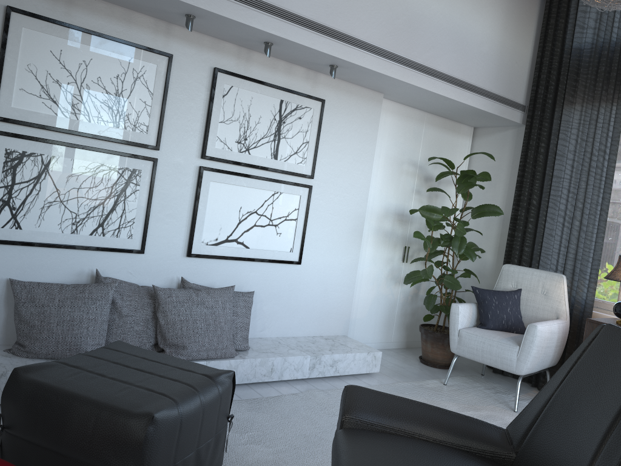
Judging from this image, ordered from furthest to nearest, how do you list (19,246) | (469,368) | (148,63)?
(469,368), (148,63), (19,246)

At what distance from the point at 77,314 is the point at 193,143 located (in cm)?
109

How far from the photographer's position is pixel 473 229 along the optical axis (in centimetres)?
406

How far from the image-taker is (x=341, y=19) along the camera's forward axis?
3.07 meters

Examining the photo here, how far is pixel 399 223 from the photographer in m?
4.17

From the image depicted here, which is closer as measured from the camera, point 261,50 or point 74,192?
point 74,192

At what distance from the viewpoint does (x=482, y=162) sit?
4.47 meters

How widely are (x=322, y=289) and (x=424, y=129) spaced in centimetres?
154

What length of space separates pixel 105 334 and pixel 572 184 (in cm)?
307

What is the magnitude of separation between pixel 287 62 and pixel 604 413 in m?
2.61

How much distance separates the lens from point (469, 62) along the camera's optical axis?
3.73 metres

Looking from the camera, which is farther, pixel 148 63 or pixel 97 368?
pixel 148 63

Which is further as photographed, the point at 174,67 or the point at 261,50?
the point at 261,50

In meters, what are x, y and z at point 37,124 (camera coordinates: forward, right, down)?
(2.55, -1.30, -0.41)

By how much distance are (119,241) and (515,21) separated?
3.19 m

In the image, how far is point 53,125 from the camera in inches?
102

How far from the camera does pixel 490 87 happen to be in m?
3.88

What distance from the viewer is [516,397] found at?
3.18m

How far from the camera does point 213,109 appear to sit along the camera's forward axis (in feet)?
10.0

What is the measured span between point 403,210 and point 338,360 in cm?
139

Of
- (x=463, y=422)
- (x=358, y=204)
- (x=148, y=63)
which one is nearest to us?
(x=463, y=422)

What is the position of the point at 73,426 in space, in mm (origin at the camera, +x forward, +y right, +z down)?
(1582, -697, 634)

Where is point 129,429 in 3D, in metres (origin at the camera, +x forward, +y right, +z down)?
(1.53, -0.52, 0.62)
